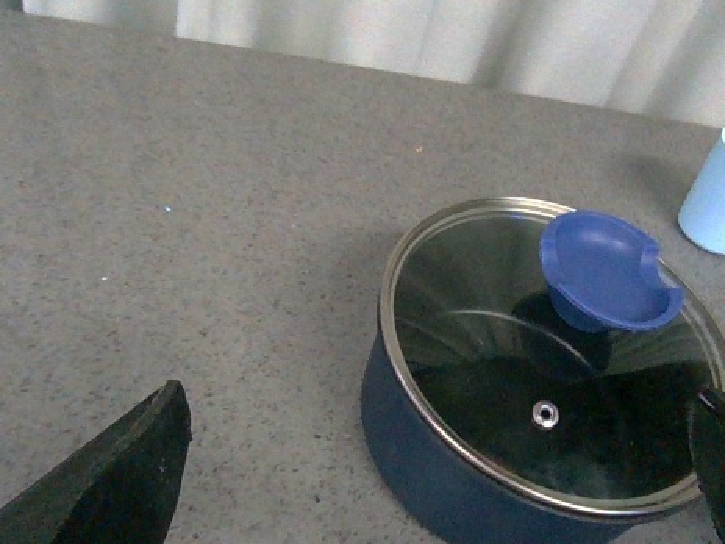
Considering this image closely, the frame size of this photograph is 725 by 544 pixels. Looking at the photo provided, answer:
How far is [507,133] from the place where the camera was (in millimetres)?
553

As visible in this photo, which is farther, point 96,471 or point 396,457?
point 396,457

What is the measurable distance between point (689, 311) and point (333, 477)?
0.194m

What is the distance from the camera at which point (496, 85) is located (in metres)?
0.618

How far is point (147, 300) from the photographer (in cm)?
35.6

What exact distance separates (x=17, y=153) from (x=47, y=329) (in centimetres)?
15.8

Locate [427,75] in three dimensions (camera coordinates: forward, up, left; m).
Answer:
(0.596, 0.187, -0.062)

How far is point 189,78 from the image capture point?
525 mm

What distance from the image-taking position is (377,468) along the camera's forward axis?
0.310 meters

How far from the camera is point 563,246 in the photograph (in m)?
0.256

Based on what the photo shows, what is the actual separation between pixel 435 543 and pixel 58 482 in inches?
9.73

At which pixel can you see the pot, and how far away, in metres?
[485,494], 0.235 metres

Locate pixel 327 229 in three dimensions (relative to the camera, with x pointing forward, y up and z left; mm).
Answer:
(425, 29, 24)

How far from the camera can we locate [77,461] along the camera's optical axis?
0.080 meters

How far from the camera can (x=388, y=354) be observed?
25.3cm

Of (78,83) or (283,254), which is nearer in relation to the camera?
(283,254)

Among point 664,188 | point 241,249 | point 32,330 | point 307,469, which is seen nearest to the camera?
point 307,469

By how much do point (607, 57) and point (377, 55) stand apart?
0.216m
